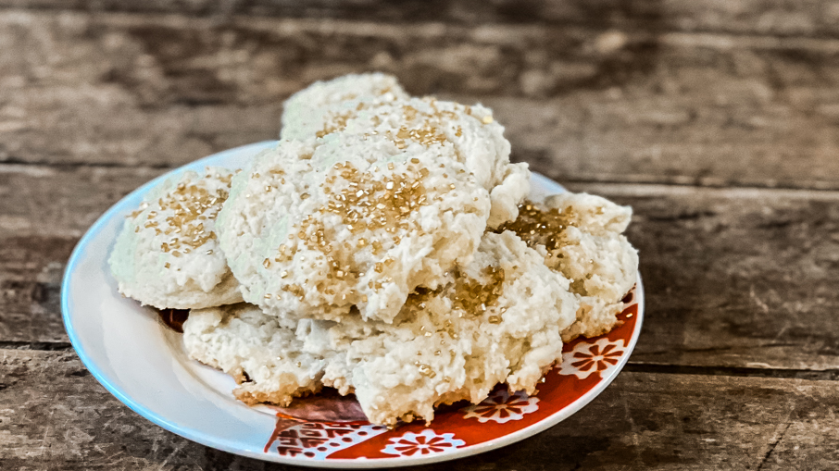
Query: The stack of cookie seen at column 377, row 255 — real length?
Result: roughly 15.9cm
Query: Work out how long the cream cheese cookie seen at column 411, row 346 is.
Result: roughly 11.5cm
